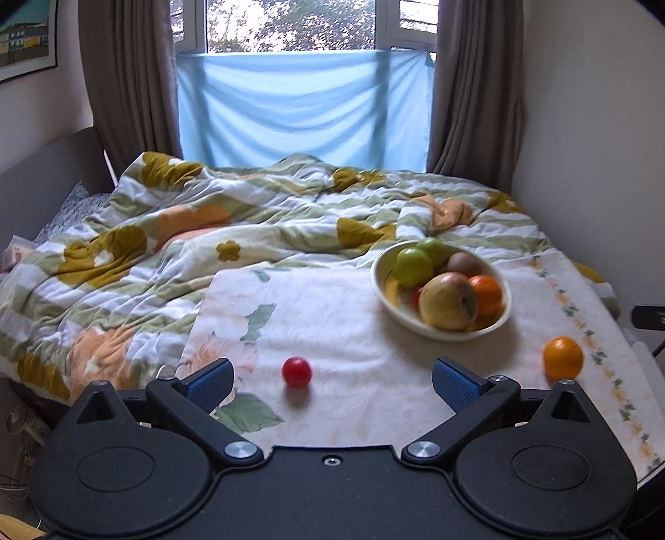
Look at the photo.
At what distance from the camera does the red fruit @ x=296, y=372 appear (centimeters)?
29.2

Tell me how far into the scene the surface at x=557, y=290 sits, measured from the camera. (Unit: centimeters)
41.9

quick q: the surface at x=364, y=65 farther from cam than the cloth @ x=333, y=332? True or false?
True

Measure the straight-line distance from the cloth @ x=333, y=332 to the surface at x=522, y=72. (Unit: centimeters)
148.6

Give me the range from the camera to the surface at x=178, y=119. (Unit: centimeters)
116.5

Camera distance of the surface at x=137, y=280 (centimeters)?
73.0

